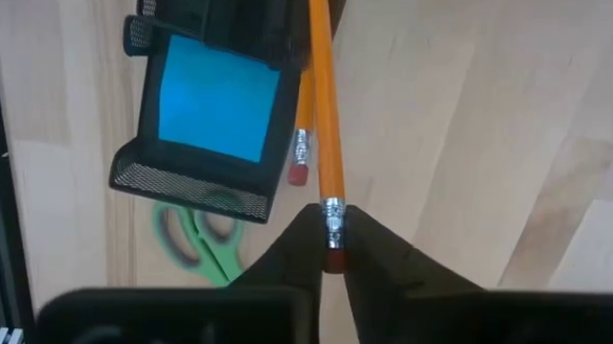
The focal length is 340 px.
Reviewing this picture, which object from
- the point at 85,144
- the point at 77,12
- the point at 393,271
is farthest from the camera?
the point at 85,144

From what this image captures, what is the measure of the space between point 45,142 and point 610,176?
450mm

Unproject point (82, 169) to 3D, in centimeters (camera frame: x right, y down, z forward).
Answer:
(-17.5, -0.2, 25.9)

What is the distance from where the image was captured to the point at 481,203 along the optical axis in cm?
28.3

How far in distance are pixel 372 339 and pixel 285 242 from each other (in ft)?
0.095

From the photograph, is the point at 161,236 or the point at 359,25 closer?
the point at 359,25

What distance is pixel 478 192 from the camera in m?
0.280

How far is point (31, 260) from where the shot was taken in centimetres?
28.6

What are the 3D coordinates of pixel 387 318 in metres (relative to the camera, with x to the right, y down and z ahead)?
(0.015, 0.028, 0.064)

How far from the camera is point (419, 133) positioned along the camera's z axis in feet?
0.853

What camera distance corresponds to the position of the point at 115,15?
0.730 ft

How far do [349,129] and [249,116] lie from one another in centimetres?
7.5

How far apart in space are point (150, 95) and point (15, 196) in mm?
145

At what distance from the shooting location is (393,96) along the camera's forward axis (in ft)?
0.818

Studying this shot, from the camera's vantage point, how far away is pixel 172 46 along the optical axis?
0.221 m

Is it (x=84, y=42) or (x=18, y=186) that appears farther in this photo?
(x=18, y=186)

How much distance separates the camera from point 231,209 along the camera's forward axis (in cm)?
22.6

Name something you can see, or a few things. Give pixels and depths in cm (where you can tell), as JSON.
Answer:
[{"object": "metal ferrule", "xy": [332, 218], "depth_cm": 9.9}, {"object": "orange pencil", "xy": [321, 110]}]
